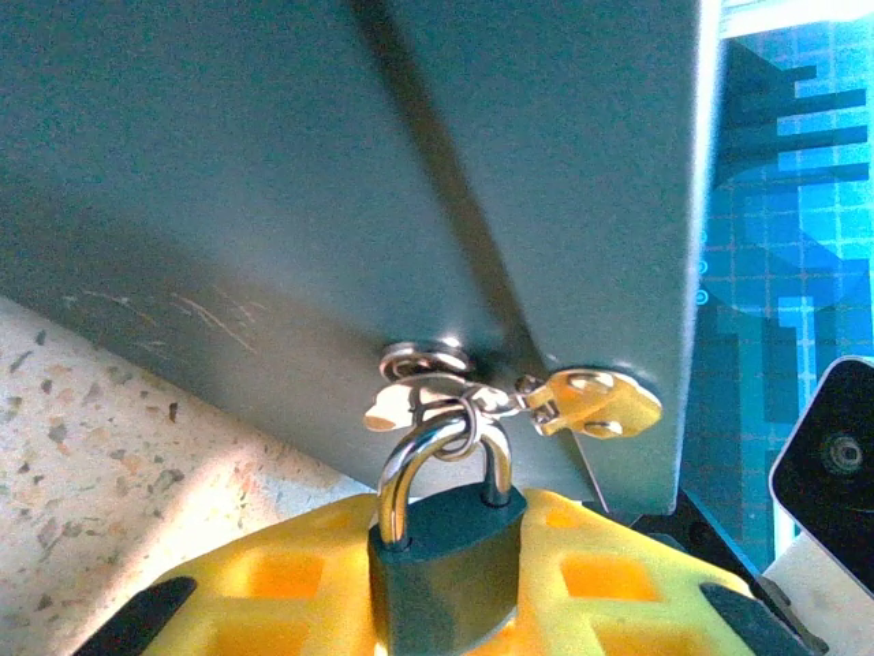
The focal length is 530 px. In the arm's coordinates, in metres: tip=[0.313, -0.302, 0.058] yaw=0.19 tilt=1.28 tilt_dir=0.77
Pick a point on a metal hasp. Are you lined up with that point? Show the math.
Metal hasp: at (590, 405)
Where the gripper would land if lowered straight down: (233, 498)
Gap right in the image ≈ -0.015 m (measured in the arm's xy plane; from this camera angle, the point appears right of the landing spot)
Gap up in the image ≈ 0.022 m
Image right, in the arm's axes = (cos(yaw), sin(yaw)) = (cos(0.19), sin(0.19)) = (0.982, 0.189)
Image up, in the arm's axes = (-sin(yaw), cos(yaw)) = (-0.189, 0.982)
Move = gap right × image right + gap up × image up = -0.015 × (0.982, 0.189) + 0.022 × (-0.189, 0.982) = (-0.019, 0.019) m
Target = tip + move = (0.313, -0.302) + (-0.019, 0.019) = (0.294, -0.283) m
Length of the move = √((-0.019)² + 0.019²) = 0.027 m
Lined up (within 0.02 m)? 0.027 ≥ 0.02, so no
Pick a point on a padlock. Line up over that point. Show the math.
Padlock: at (445, 569)
Where the gripper would land if lowered straight down: (233, 498)
Gap right in the image ≈ -0.018 m (measured in the arm's xy plane; from this camera angle, the point appears right of the landing spot)
Gap up in the image ≈ -0.002 m
Image right, in the arm's axes = (cos(yaw), sin(yaw)) = (cos(0.19), sin(0.19)) = (0.982, 0.189)
Image up, in the arm's axes = (-sin(yaw), cos(yaw)) = (-0.189, 0.982)
Move = gap right × image right + gap up × image up = -0.018 × (0.982, 0.189) + (-0.002) × (-0.189, 0.982) = (-0.017, -0.005) m
Target = tip + move = (0.313, -0.302) + (-0.017, -0.005) = (0.296, -0.307) m
Length of the move = √((-0.017)² + (-0.005)²) = 0.018 m
Lined up already (within 0.02 m)? 0.018 < 0.02, so yes
